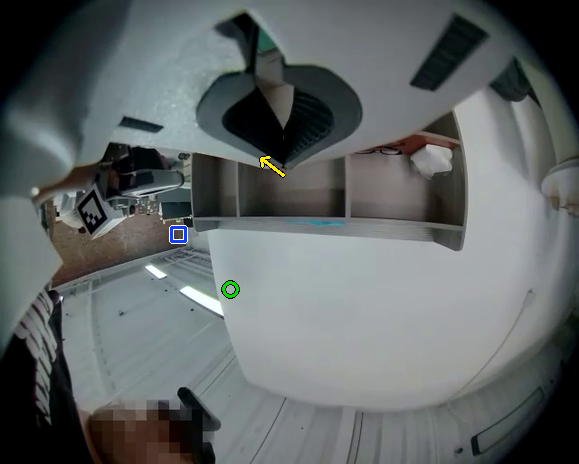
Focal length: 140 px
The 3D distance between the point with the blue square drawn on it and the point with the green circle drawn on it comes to 226.3 inches.
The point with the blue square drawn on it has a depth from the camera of 184.6 inches.
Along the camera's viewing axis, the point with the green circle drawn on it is 26.5 inches out.
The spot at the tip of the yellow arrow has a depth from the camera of 3.3 inches.
